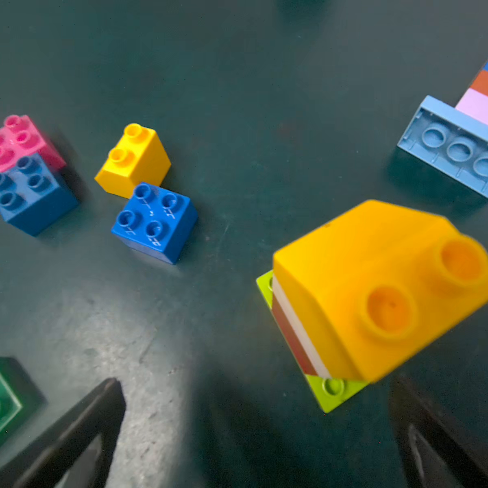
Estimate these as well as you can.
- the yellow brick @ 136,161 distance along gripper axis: 92 mm
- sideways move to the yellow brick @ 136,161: left by 63 mm
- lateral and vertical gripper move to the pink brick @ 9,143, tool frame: left by 150 mm, up by 63 mm
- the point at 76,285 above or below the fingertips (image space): above
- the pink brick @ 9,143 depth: 170 mm
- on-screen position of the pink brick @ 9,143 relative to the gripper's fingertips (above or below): above
